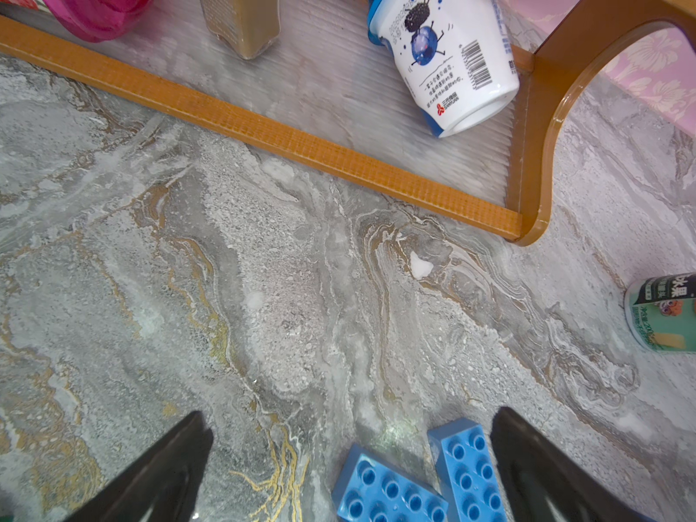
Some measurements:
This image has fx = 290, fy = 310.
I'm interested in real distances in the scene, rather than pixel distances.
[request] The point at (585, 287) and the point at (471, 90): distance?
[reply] 0.200 metres
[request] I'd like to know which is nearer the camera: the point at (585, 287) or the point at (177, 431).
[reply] The point at (177, 431)
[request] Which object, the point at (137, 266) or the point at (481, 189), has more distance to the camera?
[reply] The point at (481, 189)
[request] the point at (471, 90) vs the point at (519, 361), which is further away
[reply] The point at (519, 361)
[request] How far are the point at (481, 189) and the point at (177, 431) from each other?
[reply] 0.257 metres
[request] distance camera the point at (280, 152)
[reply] 0.211 metres
